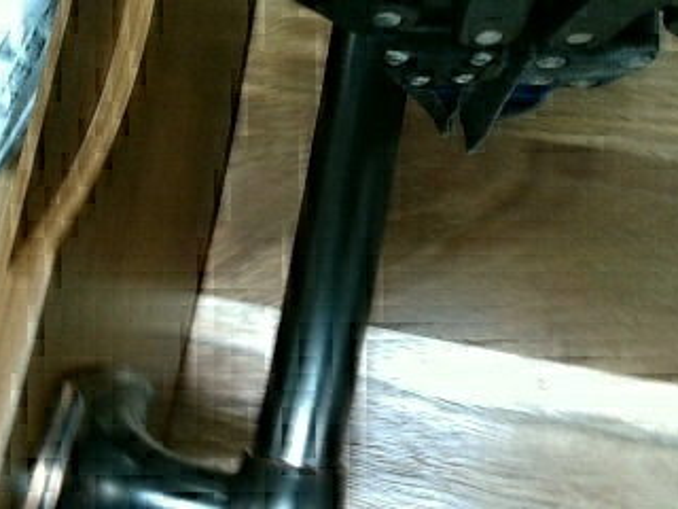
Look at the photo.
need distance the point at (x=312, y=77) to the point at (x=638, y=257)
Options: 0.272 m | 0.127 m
0.127 m
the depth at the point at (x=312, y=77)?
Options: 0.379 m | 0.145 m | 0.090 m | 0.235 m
0.235 m
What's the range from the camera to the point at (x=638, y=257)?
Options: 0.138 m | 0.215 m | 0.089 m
0.215 m
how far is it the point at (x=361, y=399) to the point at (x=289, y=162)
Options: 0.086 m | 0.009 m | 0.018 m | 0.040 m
0.086 m
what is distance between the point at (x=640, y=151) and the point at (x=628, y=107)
0.016 m
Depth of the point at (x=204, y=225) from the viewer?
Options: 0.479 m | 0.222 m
0.222 m
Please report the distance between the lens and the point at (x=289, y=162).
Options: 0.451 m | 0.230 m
0.230 m
